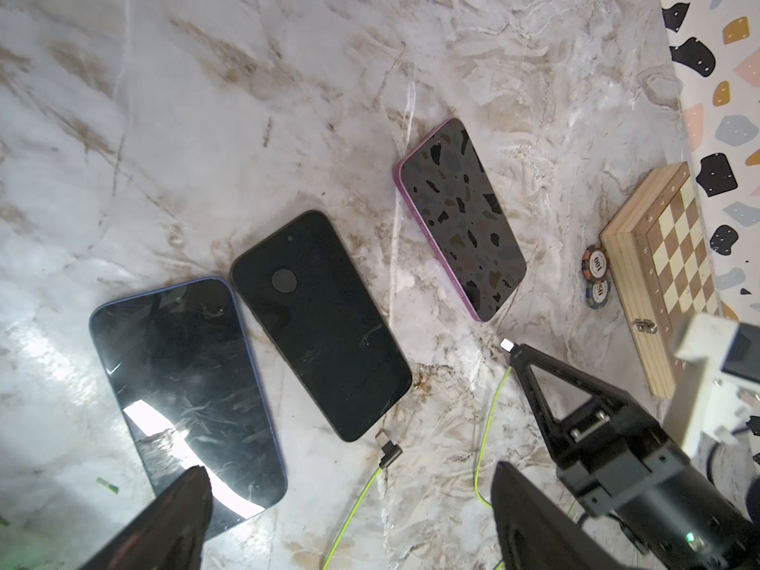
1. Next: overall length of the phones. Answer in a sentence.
Measured along its longest side, the phones are about 144 mm.
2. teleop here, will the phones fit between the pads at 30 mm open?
No
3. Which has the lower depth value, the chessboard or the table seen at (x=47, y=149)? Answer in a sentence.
Of the chessboard and the table, the shallower in depth is the table.
